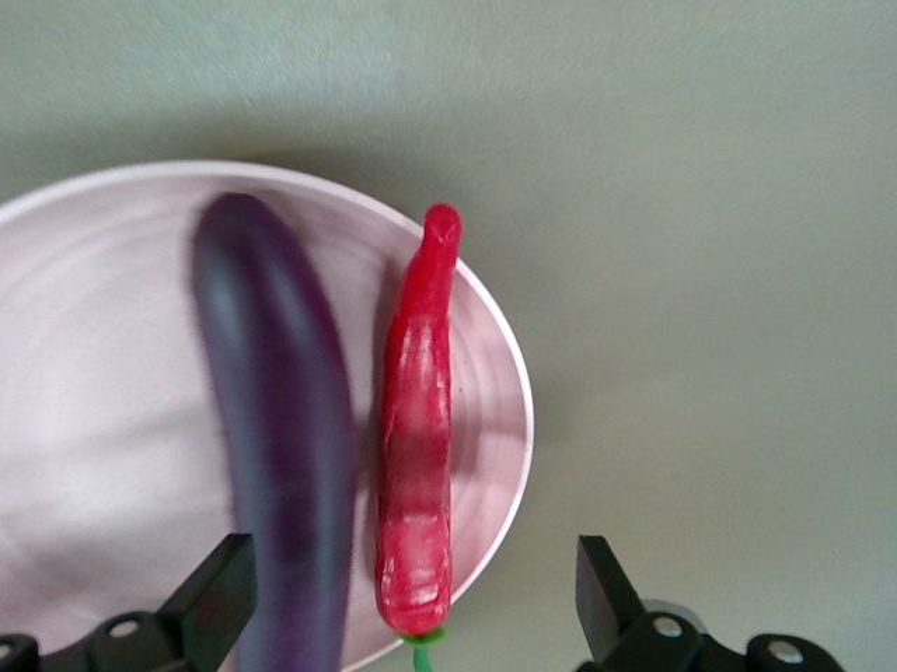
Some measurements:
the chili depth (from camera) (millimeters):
178
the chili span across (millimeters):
23
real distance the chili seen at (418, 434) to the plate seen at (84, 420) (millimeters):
105
